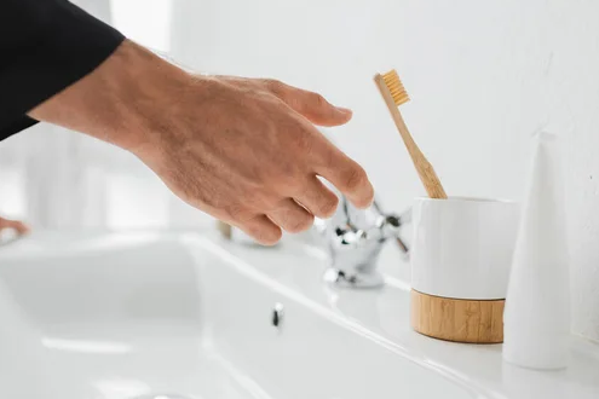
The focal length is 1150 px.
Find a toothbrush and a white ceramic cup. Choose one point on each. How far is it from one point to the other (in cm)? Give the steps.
Toothbrush: pixel (414, 151), depth ≈ 86.0 cm
White ceramic cup: pixel (464, 247), depth ≈ 83.4 cm
Gap across the image ≈ 7.7 cm
Depth gap = 86.0 - 83.4 = 2.6 cm
Straight-line distance = √(gap across the image² + depth gap²) = √(7.7² + 2.6²) = 8.1 cm
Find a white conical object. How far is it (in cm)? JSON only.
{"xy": [540, 270], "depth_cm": 77.7}
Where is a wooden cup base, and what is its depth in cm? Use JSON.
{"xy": [458, 318], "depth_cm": 85.2}
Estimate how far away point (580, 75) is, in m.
0.862
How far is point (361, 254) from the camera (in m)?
1.061
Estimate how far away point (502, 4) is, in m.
0.940
